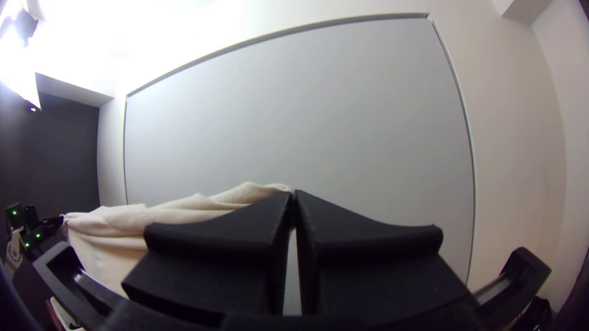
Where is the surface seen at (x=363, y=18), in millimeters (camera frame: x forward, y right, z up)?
(762, 294, 527)

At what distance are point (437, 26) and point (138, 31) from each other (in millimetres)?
1978

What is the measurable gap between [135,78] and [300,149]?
1220 millimetres

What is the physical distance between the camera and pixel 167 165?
0.912m

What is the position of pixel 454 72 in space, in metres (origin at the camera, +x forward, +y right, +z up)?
(0.673, 0.678, 0.292)

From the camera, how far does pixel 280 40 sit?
842 millimetres

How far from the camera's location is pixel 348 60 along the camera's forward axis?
76.9cm

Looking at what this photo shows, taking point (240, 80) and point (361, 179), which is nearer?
point (361, 179)

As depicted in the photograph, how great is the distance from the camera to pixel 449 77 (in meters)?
0.672

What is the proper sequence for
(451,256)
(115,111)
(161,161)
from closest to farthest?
(451,256), (161,161), (115,111)

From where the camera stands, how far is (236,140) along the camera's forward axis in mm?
833

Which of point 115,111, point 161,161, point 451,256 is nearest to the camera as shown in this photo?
point 451,256

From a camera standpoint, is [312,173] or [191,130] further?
[191,130]

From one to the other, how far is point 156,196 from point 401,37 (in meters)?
1.400

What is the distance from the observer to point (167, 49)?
102.3 centimetres

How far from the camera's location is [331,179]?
0.741 metres

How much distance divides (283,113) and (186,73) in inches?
23.16

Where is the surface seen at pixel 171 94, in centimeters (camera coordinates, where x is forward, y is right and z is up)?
(95.3, -64.9, 24.5)

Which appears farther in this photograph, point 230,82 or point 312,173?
point 230,82

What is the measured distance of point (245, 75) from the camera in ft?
2.811

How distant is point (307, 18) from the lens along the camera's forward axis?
0.844 meters

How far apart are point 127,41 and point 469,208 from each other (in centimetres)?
245.3

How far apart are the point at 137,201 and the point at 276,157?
0.917 meters
